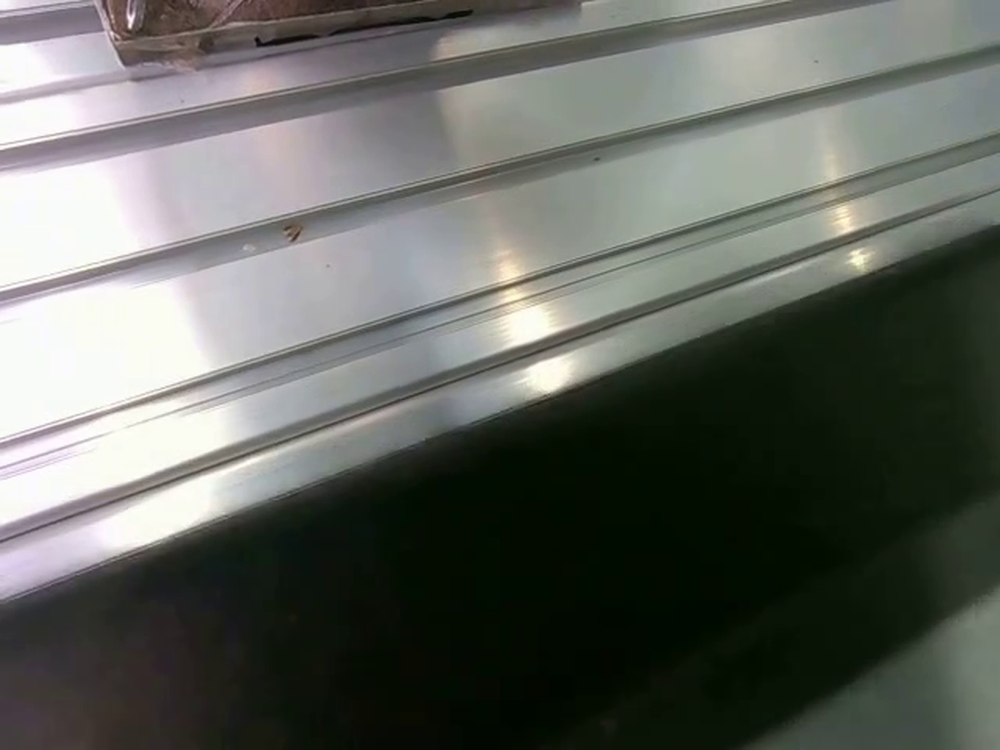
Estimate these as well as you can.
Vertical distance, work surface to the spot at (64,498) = 0.0 cm.
